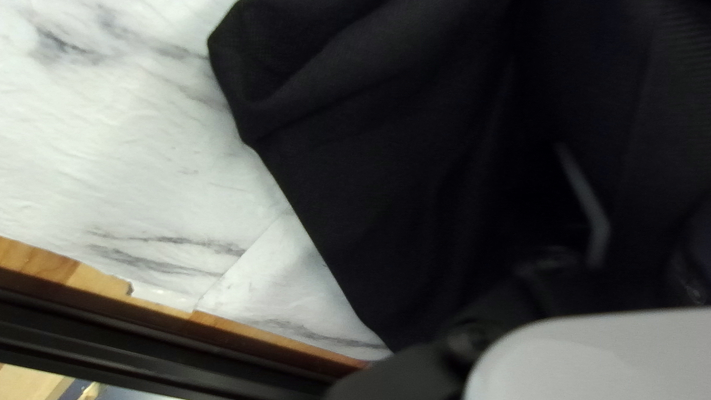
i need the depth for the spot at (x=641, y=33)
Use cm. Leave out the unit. 11.5
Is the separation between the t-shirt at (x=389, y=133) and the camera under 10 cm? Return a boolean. False
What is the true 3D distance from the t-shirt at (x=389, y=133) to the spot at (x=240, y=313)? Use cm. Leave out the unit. 9.8
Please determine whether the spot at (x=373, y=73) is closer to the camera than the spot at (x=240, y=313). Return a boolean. True
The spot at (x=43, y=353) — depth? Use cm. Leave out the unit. 20.9
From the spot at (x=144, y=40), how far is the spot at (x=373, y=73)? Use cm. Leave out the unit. 5.6
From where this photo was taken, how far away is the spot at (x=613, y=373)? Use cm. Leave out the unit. 7.2
